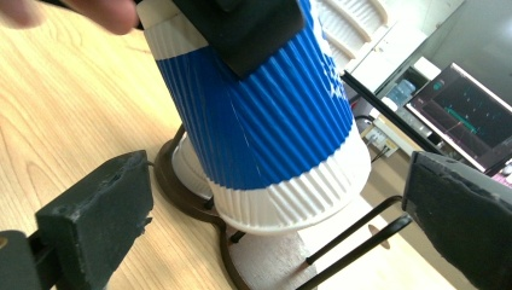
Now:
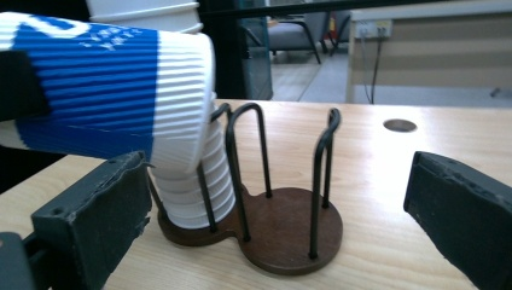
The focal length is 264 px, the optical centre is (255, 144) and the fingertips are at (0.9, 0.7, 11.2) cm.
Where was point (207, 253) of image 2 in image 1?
[187, 222]
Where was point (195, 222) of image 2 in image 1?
[193, 185]
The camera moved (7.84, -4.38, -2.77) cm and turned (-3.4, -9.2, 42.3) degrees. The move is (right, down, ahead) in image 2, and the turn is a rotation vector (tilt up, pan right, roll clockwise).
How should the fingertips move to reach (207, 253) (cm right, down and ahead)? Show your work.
Match in image 1: (187, 222)
Lens distortion: small
Corrected for the turn = (187, 222) rotated by (3.4, 9.2, -42.3) degrees = (290, 216)
Parallax in x = 290 − 207 = 83 px
Pixels from centre = 290 − 255 = 35 px
Depth = (focal length × move right − pixels from centre × move ahead) ÷ parallax = (264 × 7.84 − 35 × (-2.77)) ÷ 83 = (2069.76 − (-96.95)) ÷ 83 = 2166.71 ÷ 83 = 26.1 cm
Right of the camera = (x − centre x) × depth ÷ focal length = (207 − 255) × 26.1 ÷ 264 = -4.7 cm
Down from the camera = (y − centre y) × depth ÷ focal length = (253 − 144) × 26.1 ÷ 264 = 10.8 cm
From the fingertips = (right, down, depth) − fingertips = (-4.7, 10.8, 26.1) − (0.9, 0.7, 11.2) = (-5.6, 10.1, 14.9) cm
If I closed now, would that point be between the fingertips? no
